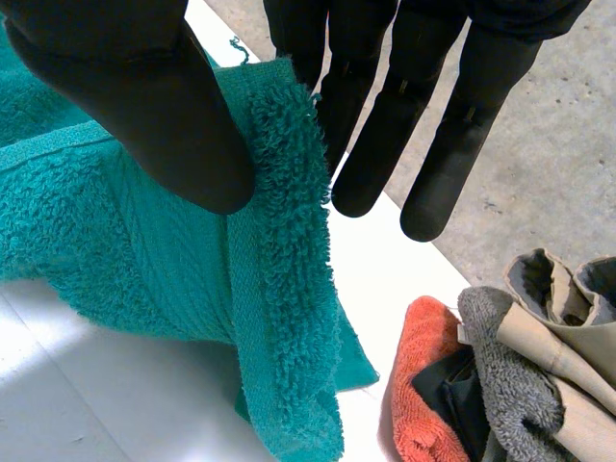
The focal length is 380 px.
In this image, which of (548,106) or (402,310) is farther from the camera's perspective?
(548,106)

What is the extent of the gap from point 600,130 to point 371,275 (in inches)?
14.82

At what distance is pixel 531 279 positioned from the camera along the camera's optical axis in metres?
0.331

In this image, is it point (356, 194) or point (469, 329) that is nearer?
point (356, 194)

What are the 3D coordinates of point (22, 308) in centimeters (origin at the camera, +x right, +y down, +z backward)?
(-13.3, 3.8, -17.6)

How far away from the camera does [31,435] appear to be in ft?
0.490

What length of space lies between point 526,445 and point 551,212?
17.58 inches

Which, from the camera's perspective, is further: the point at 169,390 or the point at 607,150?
the point at 607,150

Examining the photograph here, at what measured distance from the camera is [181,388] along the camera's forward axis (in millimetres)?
199

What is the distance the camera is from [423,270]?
526 millimetres

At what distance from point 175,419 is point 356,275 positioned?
24.4 cm

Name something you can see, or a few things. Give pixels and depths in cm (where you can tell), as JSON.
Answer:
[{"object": "green towel", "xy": [116, 250]}, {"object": "orange cloth", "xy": [428, 357], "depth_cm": 30.9}]

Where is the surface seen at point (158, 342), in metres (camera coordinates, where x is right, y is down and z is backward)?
(-0.080, 0.063, -0.207)

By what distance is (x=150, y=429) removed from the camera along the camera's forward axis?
177 mm

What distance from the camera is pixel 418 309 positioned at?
0.389 meters

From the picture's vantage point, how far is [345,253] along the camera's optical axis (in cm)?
41.3

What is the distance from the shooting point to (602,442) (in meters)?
0.187

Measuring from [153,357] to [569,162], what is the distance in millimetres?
575
